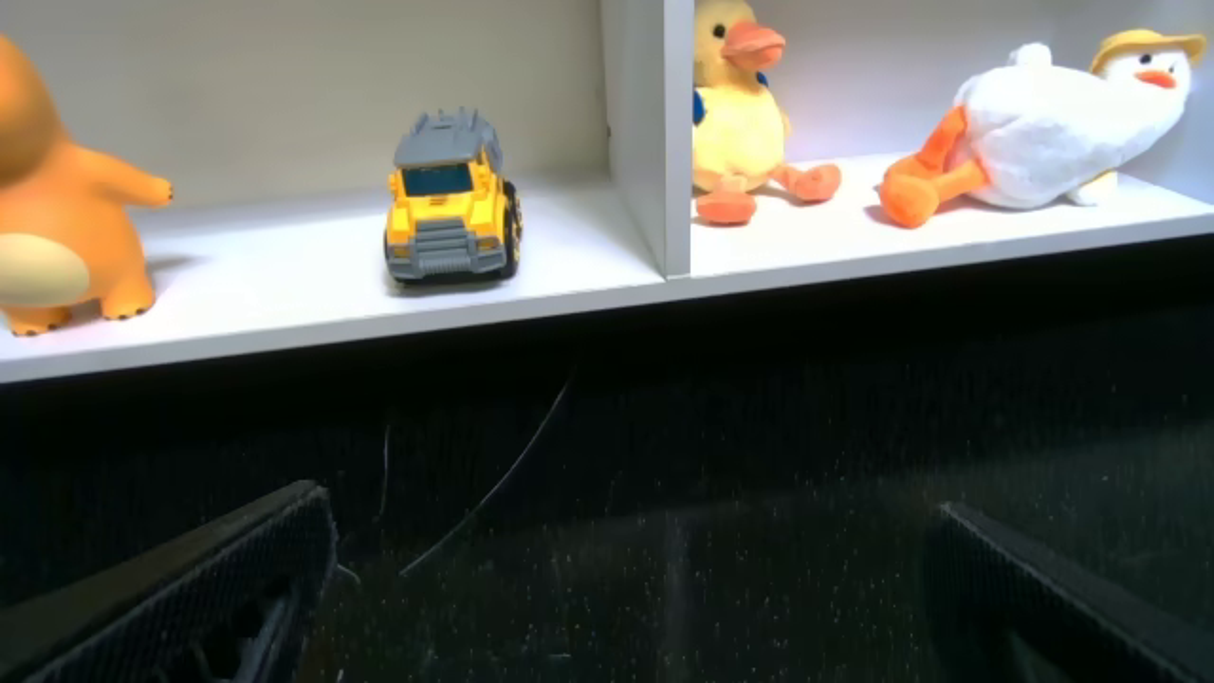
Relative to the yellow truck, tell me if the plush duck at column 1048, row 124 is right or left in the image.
right

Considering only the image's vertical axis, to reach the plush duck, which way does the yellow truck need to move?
up

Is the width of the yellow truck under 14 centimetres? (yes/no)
yes

